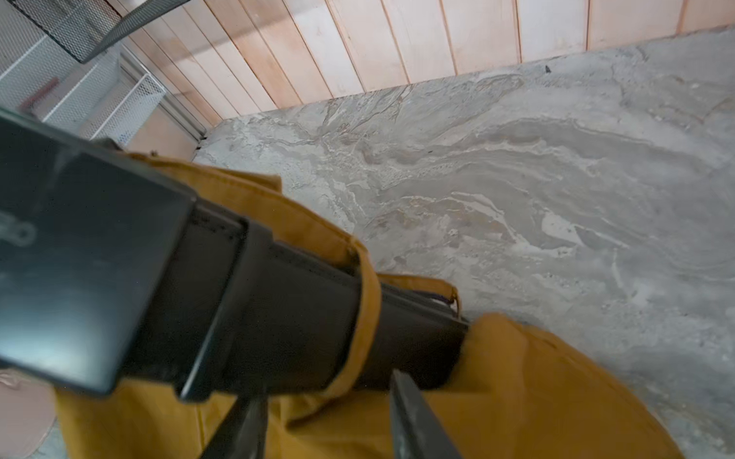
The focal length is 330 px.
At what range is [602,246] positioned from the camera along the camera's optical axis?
0.28 meters

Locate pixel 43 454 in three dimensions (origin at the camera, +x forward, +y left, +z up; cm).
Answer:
(44.1, 47.0, -30.4)

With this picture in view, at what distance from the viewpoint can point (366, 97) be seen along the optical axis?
0.52m

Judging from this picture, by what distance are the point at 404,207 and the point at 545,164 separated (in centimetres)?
14.4

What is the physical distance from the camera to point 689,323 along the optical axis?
24.3cm

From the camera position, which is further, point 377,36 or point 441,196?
point 377,36

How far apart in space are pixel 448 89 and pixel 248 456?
455mm

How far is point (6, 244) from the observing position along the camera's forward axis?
0.195 feet

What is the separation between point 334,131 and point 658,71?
378 millimetres

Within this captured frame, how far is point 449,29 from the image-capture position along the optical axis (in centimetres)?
41.8

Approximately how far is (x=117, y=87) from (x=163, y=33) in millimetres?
146

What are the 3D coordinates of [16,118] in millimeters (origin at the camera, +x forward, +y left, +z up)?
(60, 74, 22)

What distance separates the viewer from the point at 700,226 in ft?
0.87

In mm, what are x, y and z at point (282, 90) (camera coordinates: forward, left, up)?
(591, 164, 247)

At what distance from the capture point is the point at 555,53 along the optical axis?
0.40m

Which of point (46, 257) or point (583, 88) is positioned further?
point (583, 88)

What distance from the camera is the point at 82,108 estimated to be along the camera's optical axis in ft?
1.79

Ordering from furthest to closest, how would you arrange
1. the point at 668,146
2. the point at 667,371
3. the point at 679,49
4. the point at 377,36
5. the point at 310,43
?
1. the point at 310,43
2. the point at 377,36
3. the point at 679,49
4. the point at 668,146
5. the point at 667,371

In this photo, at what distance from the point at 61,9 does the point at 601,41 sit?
74.4cm

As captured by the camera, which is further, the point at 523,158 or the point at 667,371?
the point at 523,158

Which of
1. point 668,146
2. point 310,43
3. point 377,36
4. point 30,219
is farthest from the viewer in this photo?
point 310,43

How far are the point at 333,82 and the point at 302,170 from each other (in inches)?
6.22

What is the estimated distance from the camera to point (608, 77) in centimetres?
35.4
